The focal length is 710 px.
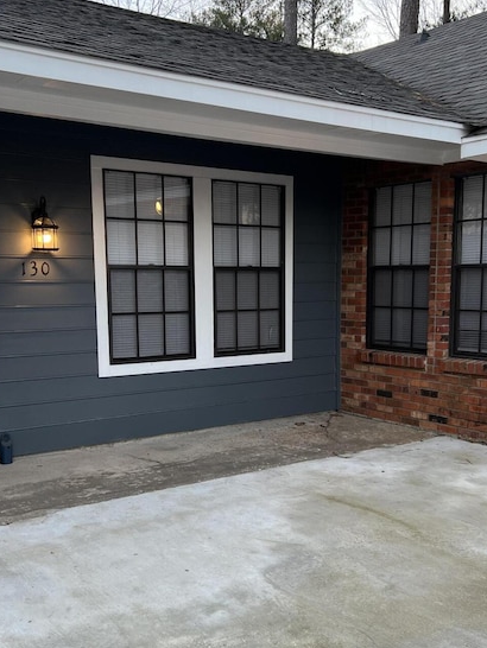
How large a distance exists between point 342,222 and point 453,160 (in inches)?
58.1

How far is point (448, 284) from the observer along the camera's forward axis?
596 cm

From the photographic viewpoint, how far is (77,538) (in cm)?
364

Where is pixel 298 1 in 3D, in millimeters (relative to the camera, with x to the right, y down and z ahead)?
(1286, -7411, 16724)

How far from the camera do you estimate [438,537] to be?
3605 mm

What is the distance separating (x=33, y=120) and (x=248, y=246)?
210 centimetres

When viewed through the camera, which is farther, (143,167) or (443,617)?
(143,167)

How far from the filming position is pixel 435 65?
24.1ft

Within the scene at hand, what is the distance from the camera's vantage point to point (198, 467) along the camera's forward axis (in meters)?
5.04

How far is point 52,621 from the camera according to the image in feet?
9.00

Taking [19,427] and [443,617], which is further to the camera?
[19,427]

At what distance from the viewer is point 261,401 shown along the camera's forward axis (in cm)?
660

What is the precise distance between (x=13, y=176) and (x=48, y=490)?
90.9 inches

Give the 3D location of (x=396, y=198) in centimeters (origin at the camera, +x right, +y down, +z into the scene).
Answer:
(140, -114, 652)

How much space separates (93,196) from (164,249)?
2.43 feet

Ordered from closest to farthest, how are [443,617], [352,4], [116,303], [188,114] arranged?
[443,617] → [188,114] → [116,303] → [352,4]

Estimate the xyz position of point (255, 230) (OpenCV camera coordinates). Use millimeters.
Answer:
(117, -846, 6527)

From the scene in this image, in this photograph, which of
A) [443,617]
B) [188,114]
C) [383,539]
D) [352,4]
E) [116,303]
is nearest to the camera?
[443,617]

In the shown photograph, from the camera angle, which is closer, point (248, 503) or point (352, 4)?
point (248, 503)

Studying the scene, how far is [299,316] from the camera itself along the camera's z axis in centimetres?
682

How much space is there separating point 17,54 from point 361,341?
4.11 meters

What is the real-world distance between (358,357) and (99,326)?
2573 mm

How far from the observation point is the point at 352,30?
686 inches
